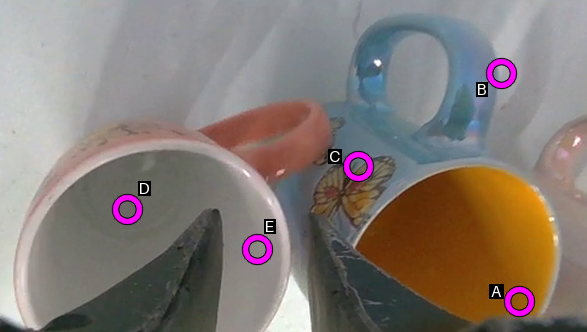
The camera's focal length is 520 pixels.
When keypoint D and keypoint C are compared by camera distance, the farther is keypoint D.
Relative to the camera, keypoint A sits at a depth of 8 inches.
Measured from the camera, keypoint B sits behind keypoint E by 5 inches.
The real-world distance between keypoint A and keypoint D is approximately 7 inches.
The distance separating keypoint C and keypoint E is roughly 2 inches.
